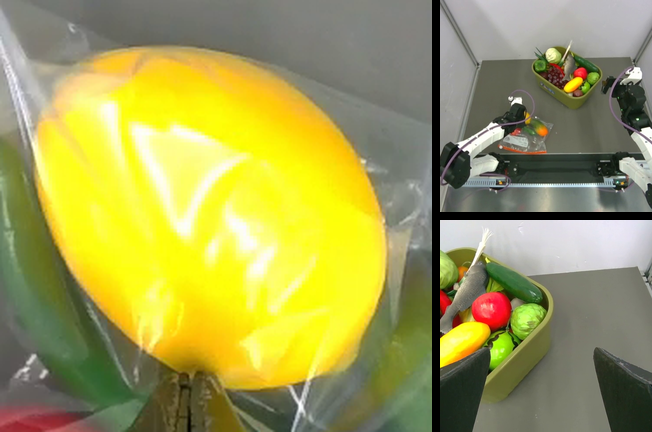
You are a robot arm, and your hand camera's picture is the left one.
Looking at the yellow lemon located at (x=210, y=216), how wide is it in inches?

approx. 3.1 inches

